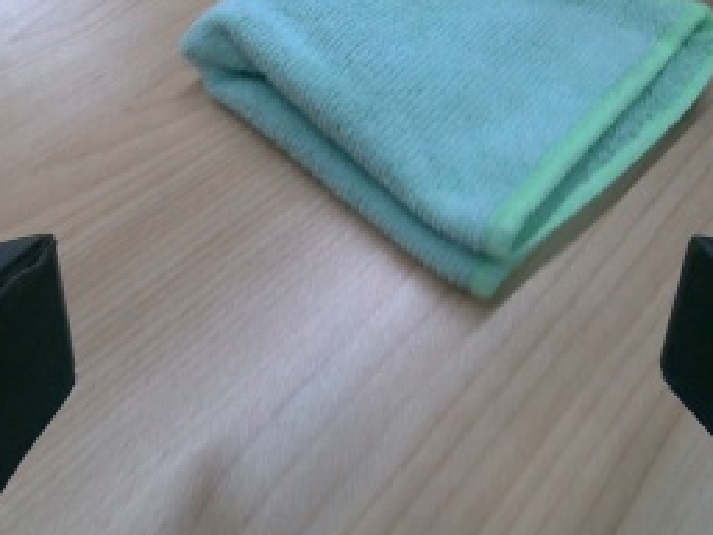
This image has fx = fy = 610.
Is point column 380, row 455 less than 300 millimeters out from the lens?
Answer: Yes.
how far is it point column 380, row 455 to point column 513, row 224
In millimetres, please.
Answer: 65
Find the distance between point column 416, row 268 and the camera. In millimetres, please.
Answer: 170
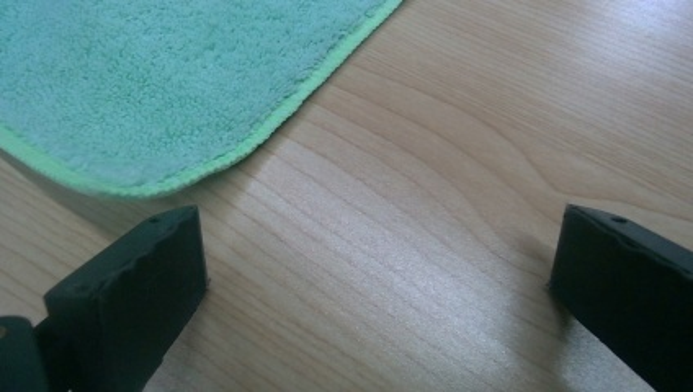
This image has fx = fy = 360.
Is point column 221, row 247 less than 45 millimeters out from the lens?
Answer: No.
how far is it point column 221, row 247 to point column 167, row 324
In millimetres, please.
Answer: 36
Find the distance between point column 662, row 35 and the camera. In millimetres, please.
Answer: 136
